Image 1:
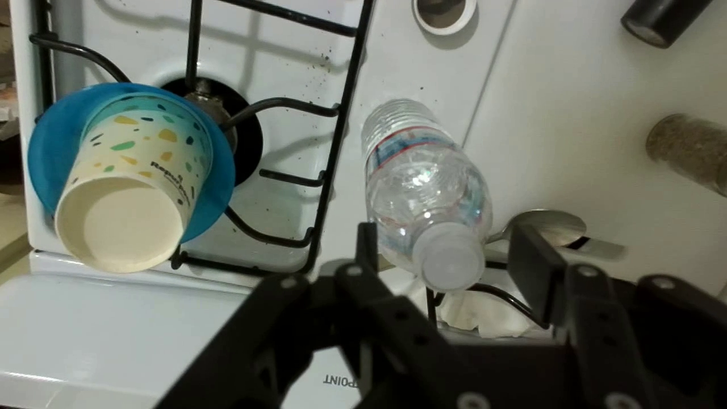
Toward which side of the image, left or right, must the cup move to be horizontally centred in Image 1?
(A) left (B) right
B
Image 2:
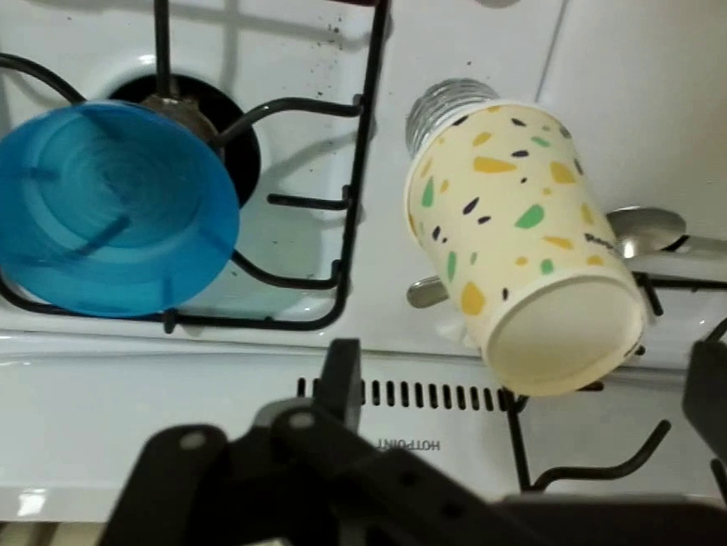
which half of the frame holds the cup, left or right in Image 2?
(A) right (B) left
A
